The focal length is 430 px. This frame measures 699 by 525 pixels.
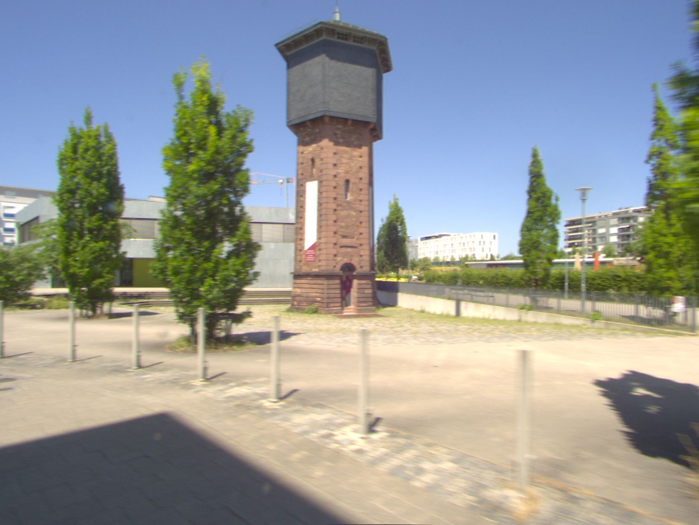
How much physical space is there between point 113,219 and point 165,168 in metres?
7.99

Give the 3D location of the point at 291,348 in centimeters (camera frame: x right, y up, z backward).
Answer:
(-116, -168, -877)

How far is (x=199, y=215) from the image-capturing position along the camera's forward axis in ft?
28.1

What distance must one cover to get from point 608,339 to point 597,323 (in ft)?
13.0

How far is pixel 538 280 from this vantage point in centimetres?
1879

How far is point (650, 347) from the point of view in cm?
913

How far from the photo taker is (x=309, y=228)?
94.5 feet

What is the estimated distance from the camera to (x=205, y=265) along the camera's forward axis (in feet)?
27.5

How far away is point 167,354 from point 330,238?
20.1m

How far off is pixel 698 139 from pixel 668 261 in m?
11.7

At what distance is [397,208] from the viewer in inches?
1531

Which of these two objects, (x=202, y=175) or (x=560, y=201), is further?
(x=560, y=201)

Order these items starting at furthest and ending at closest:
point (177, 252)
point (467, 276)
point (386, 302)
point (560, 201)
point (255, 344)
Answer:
point (467, 276) → point (386, 302) → point (560, 201) → point (255, 344) → point (177, 252)

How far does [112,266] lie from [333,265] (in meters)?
13.9

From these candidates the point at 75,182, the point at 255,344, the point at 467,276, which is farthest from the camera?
the point at 467,276

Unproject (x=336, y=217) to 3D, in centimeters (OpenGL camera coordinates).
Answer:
(-83, 278, -2792)

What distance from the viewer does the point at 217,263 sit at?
849 cm

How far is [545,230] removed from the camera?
18.9 m

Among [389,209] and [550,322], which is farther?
[389,209]

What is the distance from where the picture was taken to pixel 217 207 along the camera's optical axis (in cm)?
853

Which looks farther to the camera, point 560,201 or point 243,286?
point 560,201

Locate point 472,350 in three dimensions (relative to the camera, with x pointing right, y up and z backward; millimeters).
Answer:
(2553, -1741, -8667)

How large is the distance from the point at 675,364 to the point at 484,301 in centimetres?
1386
